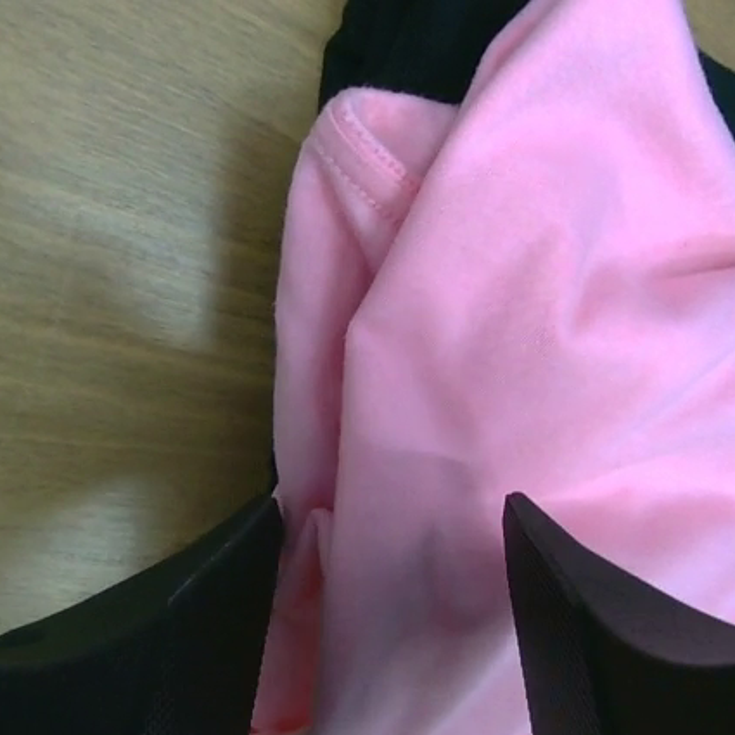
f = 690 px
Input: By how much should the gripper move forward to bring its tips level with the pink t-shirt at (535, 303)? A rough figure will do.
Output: Approximately 3 centimeters.
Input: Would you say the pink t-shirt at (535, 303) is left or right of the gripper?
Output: Right.
